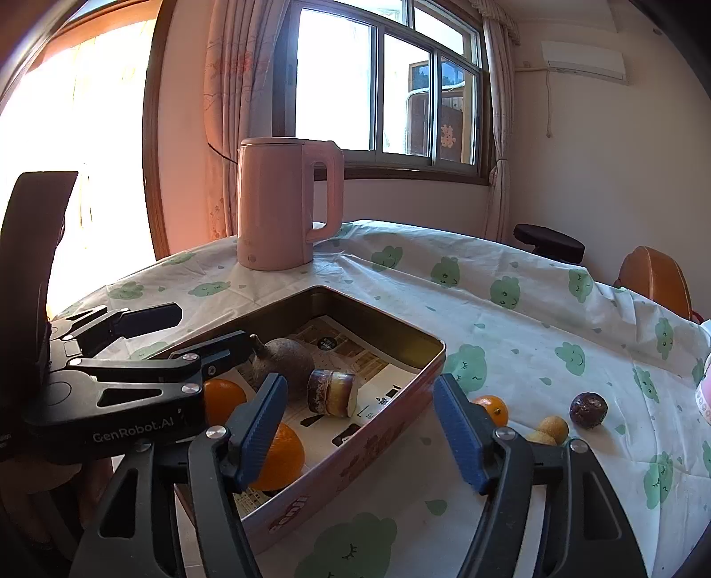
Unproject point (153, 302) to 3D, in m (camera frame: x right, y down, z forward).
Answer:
(-0.297, -0.006, 0.315)

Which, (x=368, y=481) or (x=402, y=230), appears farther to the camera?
(x=402, y=230)

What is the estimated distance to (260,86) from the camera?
0.716m

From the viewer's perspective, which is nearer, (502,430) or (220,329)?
(502,430)

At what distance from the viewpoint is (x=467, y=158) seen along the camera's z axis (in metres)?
1.878

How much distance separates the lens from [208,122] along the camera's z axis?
0.706m

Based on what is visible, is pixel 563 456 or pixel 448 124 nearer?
pixel 563 456

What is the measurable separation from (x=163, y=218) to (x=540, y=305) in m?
1.172

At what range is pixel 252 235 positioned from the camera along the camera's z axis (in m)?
0.405

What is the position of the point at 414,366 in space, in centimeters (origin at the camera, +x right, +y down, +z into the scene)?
(4.9, 5.2, 23.0)

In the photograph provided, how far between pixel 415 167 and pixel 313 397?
5.442 ft

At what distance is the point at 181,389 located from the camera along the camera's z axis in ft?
0.271

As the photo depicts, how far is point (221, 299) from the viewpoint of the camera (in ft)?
1.102

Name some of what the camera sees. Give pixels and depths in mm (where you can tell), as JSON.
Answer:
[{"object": "brown stemmed fruit", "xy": [284, 363], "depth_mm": 179}, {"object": "metal tin", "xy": [400, 318]}, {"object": "dark round fruit", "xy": [589, 408]}, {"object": "pink kettle", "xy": [284, 205], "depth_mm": 389}]

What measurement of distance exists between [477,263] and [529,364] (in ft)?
0.585

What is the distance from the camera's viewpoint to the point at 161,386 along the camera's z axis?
80 millimetres

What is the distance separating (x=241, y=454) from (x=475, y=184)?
227.3 centimetres

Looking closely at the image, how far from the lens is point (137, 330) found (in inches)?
5.65
